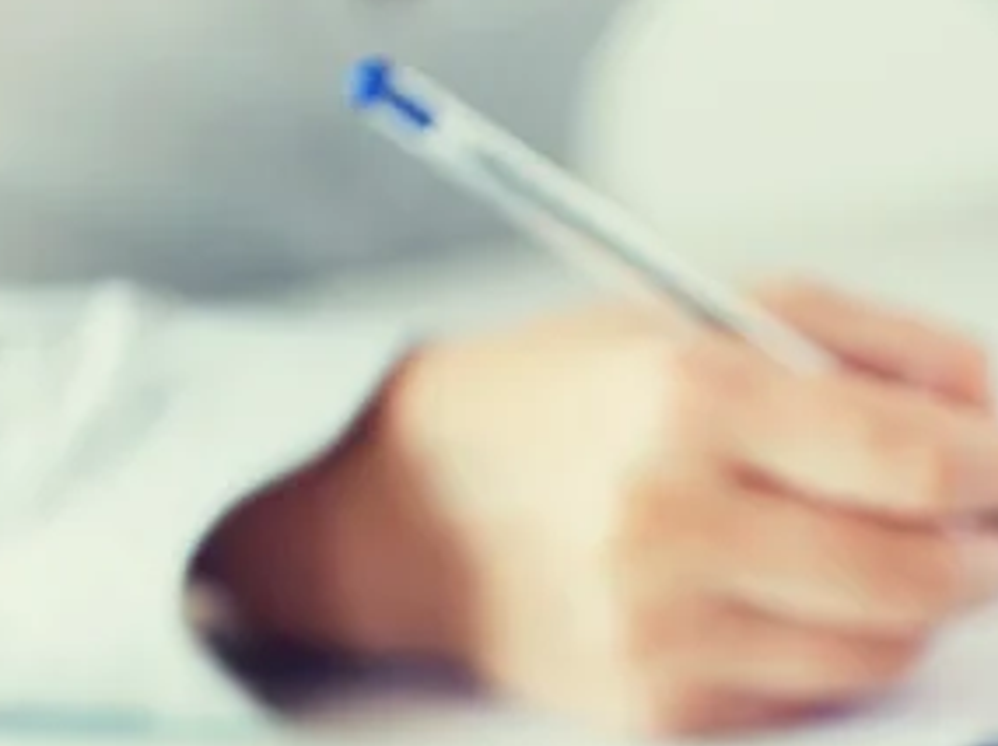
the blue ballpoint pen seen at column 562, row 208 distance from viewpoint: 0.769 m
